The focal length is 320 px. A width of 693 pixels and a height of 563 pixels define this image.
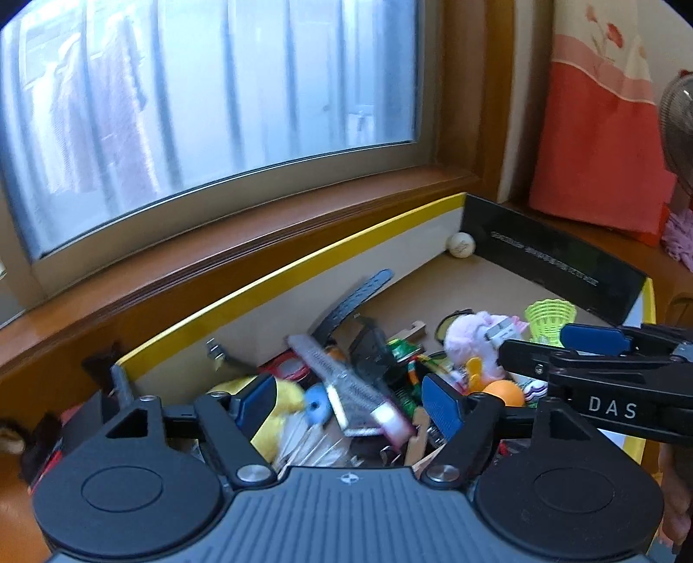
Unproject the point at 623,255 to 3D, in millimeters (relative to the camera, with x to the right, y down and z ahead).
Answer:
(615, -71, 522)

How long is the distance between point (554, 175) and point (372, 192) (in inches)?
17.46

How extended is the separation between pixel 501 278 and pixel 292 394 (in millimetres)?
347

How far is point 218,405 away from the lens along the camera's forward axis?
0.088m

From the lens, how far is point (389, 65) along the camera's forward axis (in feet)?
1.804

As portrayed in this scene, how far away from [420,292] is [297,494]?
37.7cm

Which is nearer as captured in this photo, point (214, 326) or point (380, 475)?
point (380, 475)

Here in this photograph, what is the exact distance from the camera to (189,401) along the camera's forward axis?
25.3 centimetres

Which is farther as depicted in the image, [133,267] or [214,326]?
[133,267]

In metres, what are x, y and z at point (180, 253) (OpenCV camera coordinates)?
(-0.187, -0.033, 0.332)

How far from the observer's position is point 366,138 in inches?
26.04

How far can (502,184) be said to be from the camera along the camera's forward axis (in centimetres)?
63.8

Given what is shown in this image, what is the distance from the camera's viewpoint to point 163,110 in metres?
0.399

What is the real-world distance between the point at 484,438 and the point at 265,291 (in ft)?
0.804

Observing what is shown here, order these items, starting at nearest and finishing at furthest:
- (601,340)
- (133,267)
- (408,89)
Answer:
(601,340) → (133,267) → (408,89)

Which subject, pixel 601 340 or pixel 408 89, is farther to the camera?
pixel 408 89

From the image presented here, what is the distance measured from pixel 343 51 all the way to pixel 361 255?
46.5cm

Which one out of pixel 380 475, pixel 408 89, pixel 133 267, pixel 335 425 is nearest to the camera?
pixel 380 475

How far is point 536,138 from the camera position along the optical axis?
656 millimetres

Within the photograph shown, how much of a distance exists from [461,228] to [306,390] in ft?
1.174

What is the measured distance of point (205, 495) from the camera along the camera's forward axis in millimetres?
48

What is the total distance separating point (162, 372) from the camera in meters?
0.230

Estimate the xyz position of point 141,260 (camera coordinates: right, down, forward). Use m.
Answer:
(-0.241, -0.028, 0.327)
